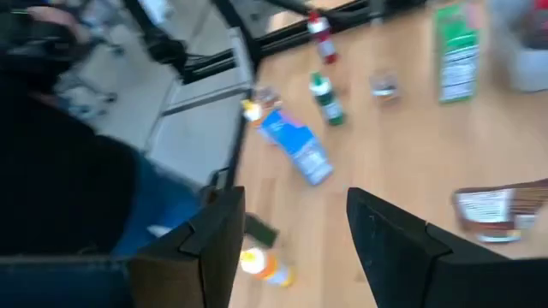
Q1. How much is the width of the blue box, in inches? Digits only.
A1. 1.8

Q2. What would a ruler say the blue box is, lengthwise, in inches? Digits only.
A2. 5.5

